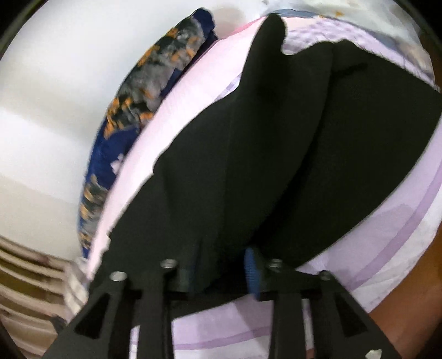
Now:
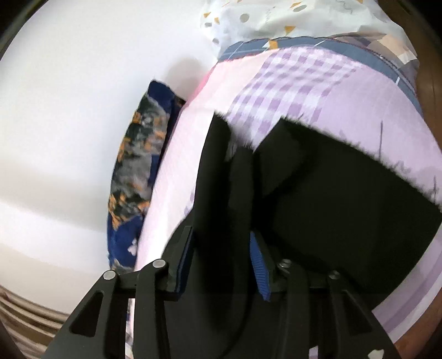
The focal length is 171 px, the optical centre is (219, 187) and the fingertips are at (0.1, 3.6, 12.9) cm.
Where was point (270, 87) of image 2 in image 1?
[325, 30]
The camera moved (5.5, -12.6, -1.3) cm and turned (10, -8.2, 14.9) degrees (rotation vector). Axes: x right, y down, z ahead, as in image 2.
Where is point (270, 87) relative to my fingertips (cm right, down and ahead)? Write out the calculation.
Match in image 1: (325, 30)
Lens distortion: too large to triangulate
Depth ≈ 16.0 cm
Right of the camera ≈ 5.6 cm
Down from the camera ≈ -11.0 cm
Offset = (right, down, depth) - fingertips = (5.6, -11.0, 16.0) - (0.1, 3.6, 12.9) = (5.5, -14.6, 3.1) cm
Between the fingers? no
